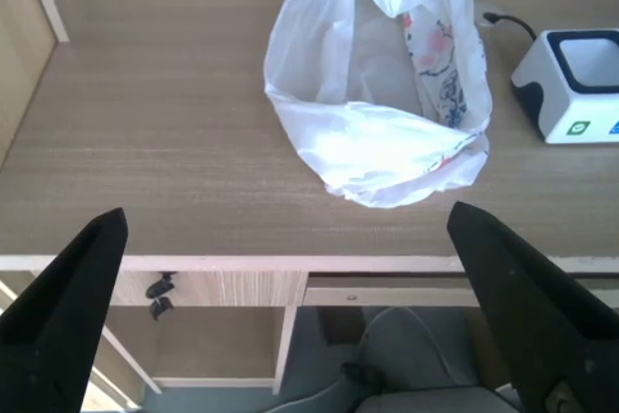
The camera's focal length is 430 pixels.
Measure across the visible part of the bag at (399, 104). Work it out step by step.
Physical size ~ 20.2 cm
Opposite edges: (274, 104), (491, 104)
Apparent size = 491 - 274 = 217 px
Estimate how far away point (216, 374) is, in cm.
90.7
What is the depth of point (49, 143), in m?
0.449
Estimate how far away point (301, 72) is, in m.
0.467
